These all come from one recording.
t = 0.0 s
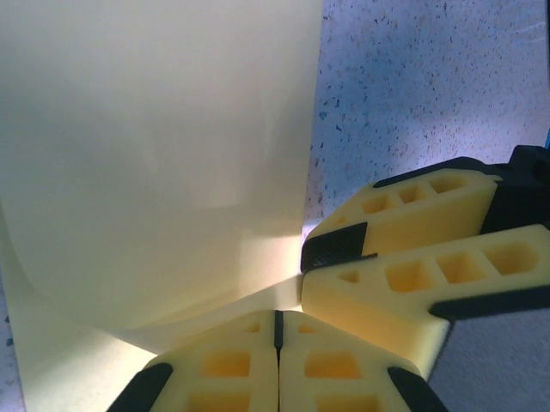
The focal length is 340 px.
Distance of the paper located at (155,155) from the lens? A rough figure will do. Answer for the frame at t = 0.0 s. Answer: 4 inches.
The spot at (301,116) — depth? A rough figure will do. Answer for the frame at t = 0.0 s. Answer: 5 inches.
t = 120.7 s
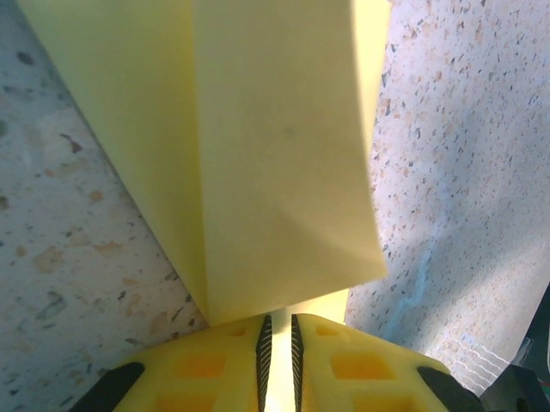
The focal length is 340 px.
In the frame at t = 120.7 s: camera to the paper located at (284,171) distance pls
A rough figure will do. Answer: 3 inches.
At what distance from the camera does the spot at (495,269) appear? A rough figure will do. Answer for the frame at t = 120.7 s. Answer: 10 inches.
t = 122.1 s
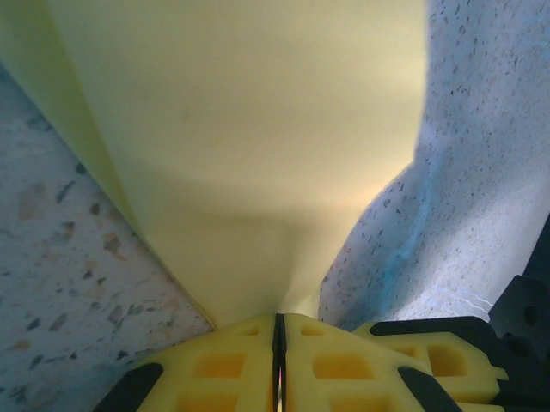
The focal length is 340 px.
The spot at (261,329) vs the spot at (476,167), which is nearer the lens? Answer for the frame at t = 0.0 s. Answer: The spot at (261,329).
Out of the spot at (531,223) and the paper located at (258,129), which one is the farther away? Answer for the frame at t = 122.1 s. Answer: The spot at (531,223).
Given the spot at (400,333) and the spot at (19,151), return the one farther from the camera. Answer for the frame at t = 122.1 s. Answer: The spot at (400,333).
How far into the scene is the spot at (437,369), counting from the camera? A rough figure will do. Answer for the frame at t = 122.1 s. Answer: 4 inches.
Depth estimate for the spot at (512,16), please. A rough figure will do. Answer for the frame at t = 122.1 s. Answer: 5 inches.
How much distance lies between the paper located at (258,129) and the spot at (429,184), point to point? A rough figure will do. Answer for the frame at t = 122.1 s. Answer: 4 inches.
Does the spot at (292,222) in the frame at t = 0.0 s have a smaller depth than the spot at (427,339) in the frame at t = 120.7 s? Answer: Yes.
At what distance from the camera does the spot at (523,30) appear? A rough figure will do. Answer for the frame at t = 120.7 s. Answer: 6 inches.
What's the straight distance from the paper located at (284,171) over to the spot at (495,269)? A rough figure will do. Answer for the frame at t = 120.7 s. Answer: 10 inches.
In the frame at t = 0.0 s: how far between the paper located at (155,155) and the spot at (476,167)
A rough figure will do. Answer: 4 inches.
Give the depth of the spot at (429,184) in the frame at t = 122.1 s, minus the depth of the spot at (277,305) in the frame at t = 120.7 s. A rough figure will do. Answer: 2 inches.
